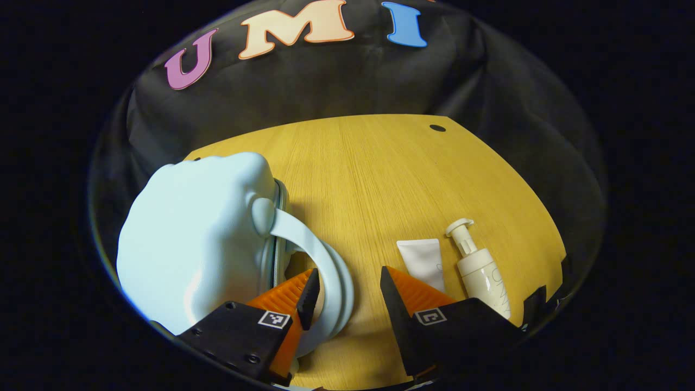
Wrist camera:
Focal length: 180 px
Q: I wonder if the surface at (365, 156) is further away from the camera than the surface at (423, 306).
A: Yep.
Q: Please tell me the depth of the surface at (437, 178) as seen from the camera. I need it in inches.
A: 11.4
Q: What's the as-the-crow-flies distance from the surface at (365, 156) to the surface at (414, 109) (inches)?
A: 15.8
Q: Camera distance of the surface at (356, 226) (inches)?
A: 9.1
Q: please estimate depth for the surface at (443, 137)
I need it in inches.
A: 16.1
Q: Depth-wise, which is further back, the surface at (414, 109) or the surface at (295, 72)?
A: surface at (414, 109)
Q: Between the surface at (437, 178) and the surface at (423, 306), how far is it (inches)?
A: 10.7
Q: The surface at (443, 137) is how far from the surface at (295, 72) (inches)?
A: 19.2
